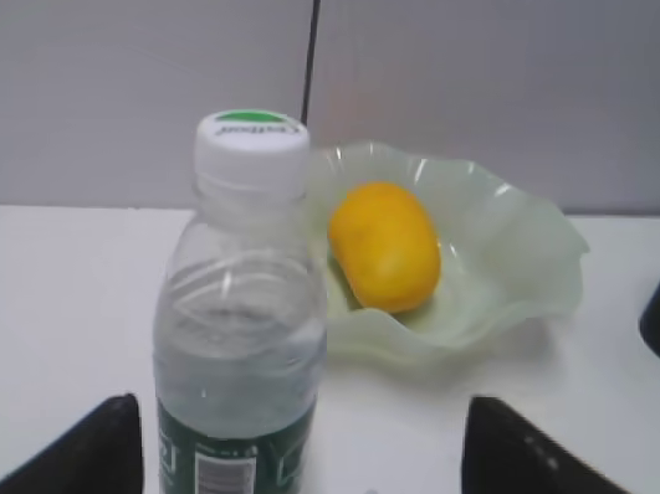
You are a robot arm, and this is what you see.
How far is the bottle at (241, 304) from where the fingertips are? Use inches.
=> Approx. 2.6 in
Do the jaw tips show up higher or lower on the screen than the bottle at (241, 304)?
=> Lower
